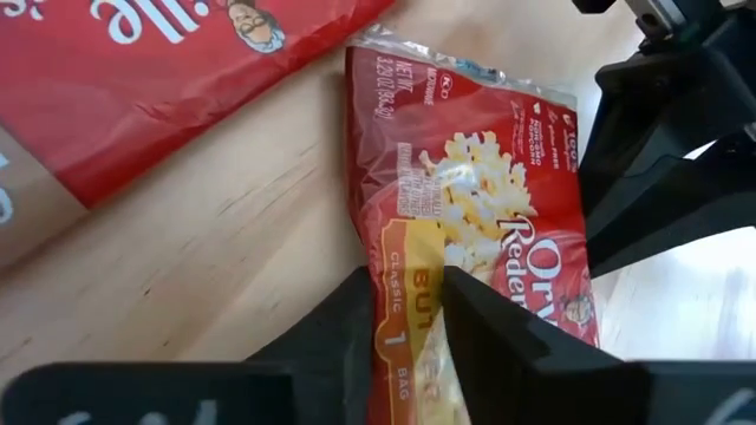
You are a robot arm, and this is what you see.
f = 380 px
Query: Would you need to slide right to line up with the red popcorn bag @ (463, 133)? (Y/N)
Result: Y
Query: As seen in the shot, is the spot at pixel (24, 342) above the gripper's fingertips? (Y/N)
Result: N
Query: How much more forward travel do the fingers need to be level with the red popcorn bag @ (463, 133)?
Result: around 0.012 meters
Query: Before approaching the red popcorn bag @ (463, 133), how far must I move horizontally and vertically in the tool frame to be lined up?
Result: right by 0.014 meters, then up by 0.039 meters
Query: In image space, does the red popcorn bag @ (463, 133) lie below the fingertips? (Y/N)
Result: N
